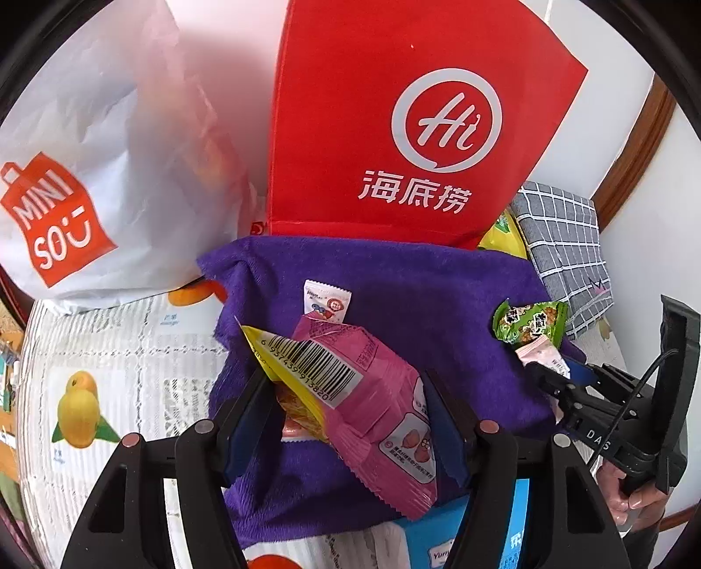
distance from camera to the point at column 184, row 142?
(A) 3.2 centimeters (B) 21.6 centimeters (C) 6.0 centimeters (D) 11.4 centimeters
(D)
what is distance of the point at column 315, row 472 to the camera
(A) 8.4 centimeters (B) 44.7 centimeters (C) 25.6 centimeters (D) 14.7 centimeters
(D)
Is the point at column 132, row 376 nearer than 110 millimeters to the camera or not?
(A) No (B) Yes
(A)
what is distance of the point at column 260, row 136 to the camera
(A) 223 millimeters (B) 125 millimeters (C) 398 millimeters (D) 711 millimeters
(A)
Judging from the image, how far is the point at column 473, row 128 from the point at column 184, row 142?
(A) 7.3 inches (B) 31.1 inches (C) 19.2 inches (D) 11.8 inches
(A)
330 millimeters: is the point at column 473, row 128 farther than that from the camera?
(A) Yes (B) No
(B)
